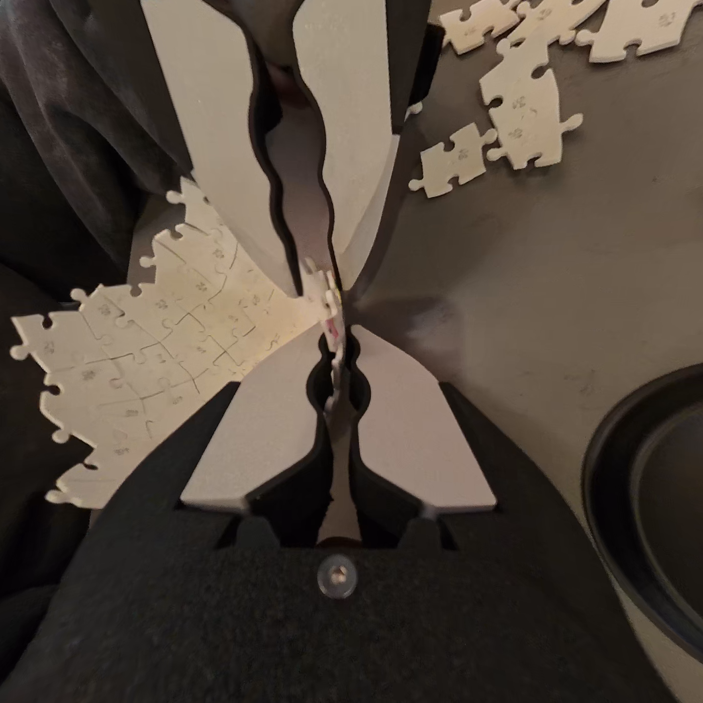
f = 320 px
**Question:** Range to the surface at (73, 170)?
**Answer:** roughly 0.251m

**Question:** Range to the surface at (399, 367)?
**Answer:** roughly 0.101m

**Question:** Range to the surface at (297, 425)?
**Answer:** roughly 0.079m

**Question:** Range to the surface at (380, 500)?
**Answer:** roughly 0.069m

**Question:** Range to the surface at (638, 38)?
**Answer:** roughly 0.129m

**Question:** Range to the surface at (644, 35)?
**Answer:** roughly 0.128m

